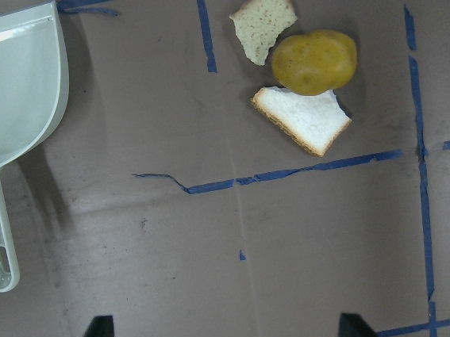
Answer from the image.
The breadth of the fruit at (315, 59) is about 6.4 cm.
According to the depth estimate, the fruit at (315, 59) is 38.2 cm from the camera.
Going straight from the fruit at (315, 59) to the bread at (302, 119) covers 7.3 cm.
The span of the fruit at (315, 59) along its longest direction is 9.1 cm.
